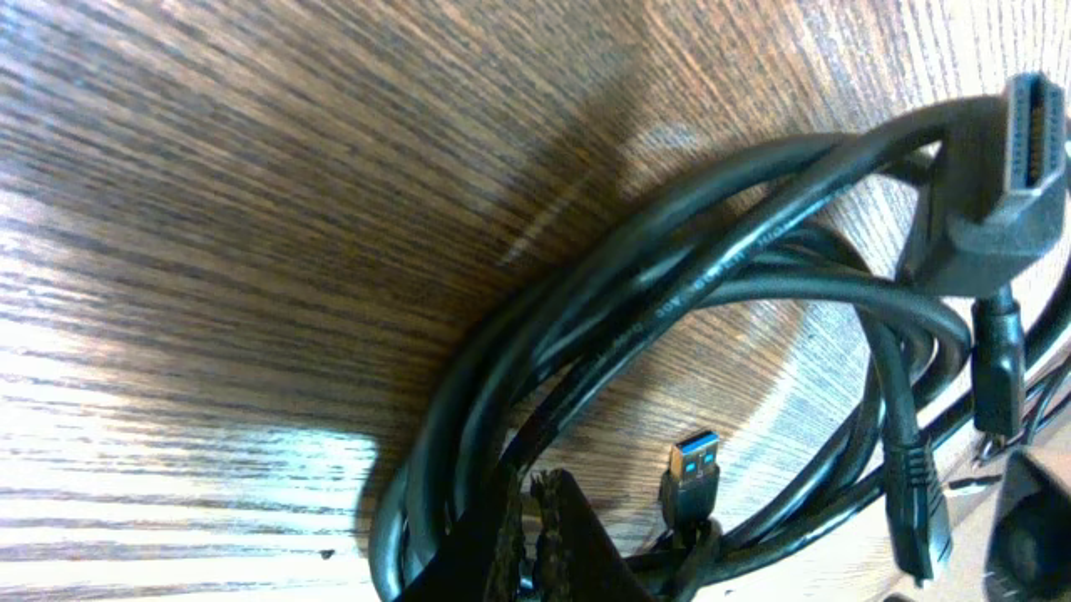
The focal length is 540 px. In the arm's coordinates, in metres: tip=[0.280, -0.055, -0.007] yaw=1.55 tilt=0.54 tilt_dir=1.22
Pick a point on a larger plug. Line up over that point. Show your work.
Larger plug: at (1004, 184)
Going straight down, the gripper lands at: (503, 450)
Offset right in the picture ≈ 0.061 m
Offset up in the picture ≈ 0.054 m
Picture right, in the arm's axes = (cos(yaw), sin(yaw)) = (cos(1.55), sin(1.55)) = (0.021, 1.000)
Picture up, in the arm's axes = (-sin(yaw), cos(yaw)) = (-1.000, 0.021)
Move = offset right * picture right + offset up * picture up = 0.061 * (0.021, 1.000) + 0.054 * (-1.000, 0.021) = (-0.053, 0.062) m
New position = tip + move = (0.280, -0.055) + (-0.053, 0.062) = (0.227, 0.007) m
Distance to move = sqrt((-0.053)^2 + 0.062^2) = 0.082 m
Lined up before the move (within 0.02 m)? 0.082 >= 0.02, so no
